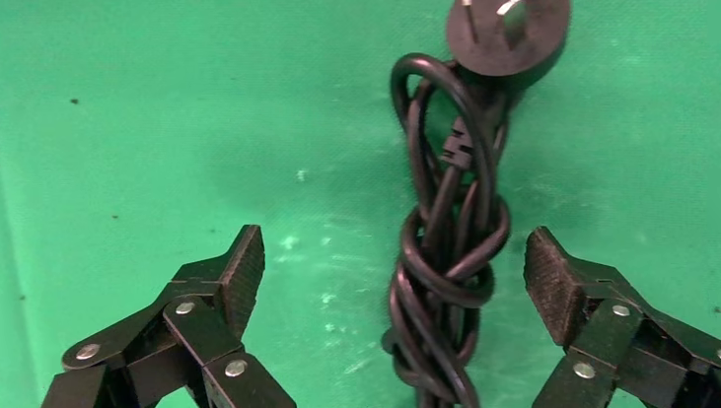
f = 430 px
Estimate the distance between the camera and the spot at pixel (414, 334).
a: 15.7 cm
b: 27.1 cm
a

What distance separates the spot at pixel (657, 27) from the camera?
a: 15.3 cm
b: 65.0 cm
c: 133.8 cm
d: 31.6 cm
a

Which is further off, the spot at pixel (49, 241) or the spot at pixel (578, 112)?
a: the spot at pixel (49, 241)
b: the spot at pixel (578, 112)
a

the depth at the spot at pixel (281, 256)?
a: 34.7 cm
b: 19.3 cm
b

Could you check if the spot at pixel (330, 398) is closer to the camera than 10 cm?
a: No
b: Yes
a

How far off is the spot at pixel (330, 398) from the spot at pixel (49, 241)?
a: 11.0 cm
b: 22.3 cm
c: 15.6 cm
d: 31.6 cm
c

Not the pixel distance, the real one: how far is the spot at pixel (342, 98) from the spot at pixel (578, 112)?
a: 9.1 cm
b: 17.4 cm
a

